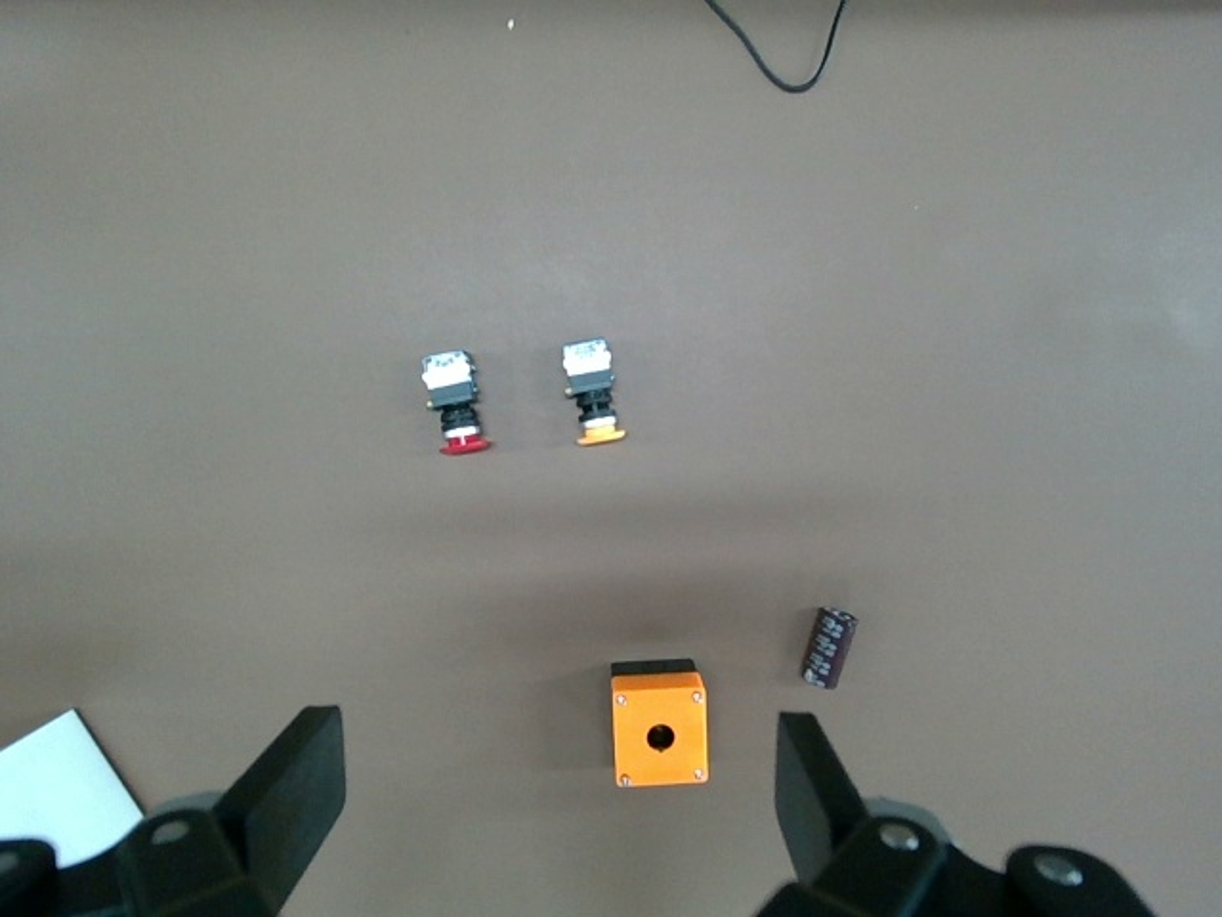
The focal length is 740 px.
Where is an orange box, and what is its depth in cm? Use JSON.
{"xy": [661, 723], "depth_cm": 57.1}
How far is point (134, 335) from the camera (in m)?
0.588
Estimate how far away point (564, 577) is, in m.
0.620
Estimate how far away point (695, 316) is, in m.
0.601
